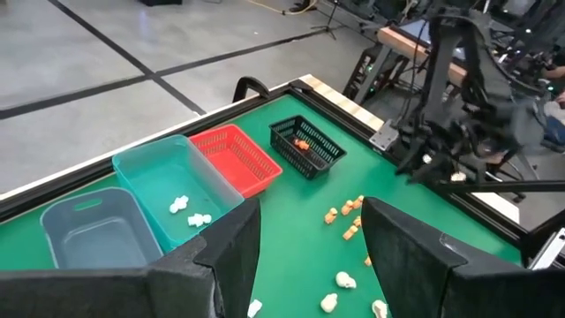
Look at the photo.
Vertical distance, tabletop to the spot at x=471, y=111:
24.1cm.
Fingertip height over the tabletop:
33.9cm.
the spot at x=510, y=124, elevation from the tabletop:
27.1cm.
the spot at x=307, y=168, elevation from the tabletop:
2.2cm.
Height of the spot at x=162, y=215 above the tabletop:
0.0cm.
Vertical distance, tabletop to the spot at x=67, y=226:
2.0cm.
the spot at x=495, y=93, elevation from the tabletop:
28.6cm.
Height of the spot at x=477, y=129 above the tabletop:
22.9cm.
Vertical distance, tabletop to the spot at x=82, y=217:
2.4cm.
